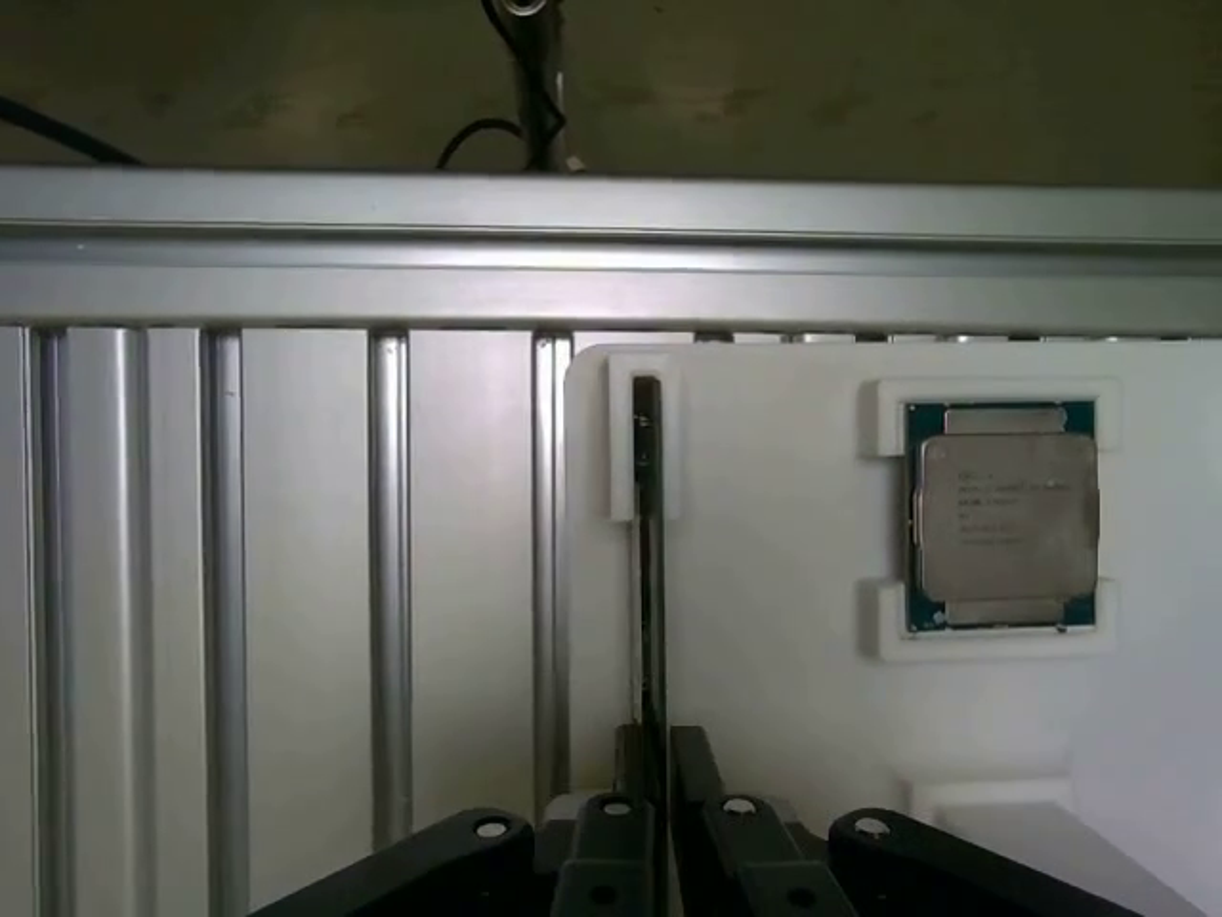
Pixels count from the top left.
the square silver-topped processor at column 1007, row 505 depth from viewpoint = 165 mm
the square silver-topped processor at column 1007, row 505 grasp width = 41 mm
